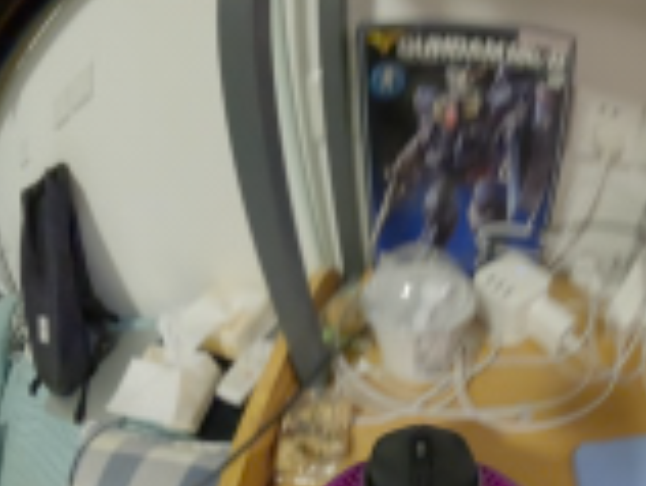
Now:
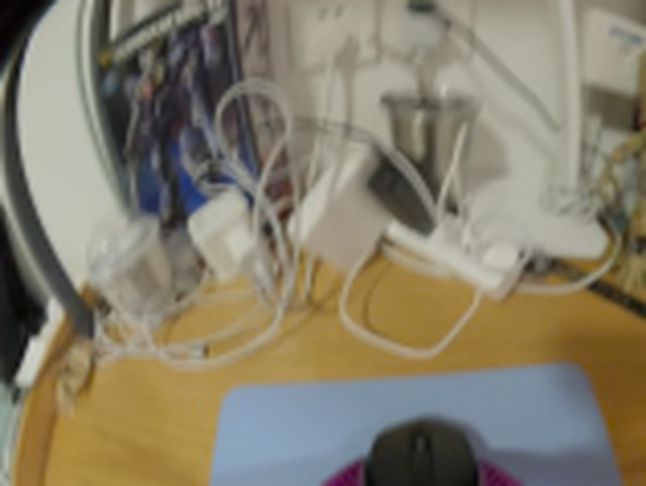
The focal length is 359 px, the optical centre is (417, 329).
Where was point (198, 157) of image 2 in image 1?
[488, 213]
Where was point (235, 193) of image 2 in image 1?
[525, 261]
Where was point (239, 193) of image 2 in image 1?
[531, 262]
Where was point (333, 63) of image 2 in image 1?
[608, 159]
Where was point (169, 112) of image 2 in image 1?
[474, 153]
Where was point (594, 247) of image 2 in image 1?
out of view
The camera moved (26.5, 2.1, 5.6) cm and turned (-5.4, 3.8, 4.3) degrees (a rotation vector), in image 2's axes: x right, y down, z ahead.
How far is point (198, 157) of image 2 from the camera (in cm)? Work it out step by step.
Same point in image 1: (488, 213)
Lens distortion: too large to triangulate
Estimated depth ≈ 28.2 cm
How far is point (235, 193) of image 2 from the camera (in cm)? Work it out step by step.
Same point in image 1: (525, 261)
Lens distortion: too large to triangulate
Estimated depth ≈ 30.9 cm
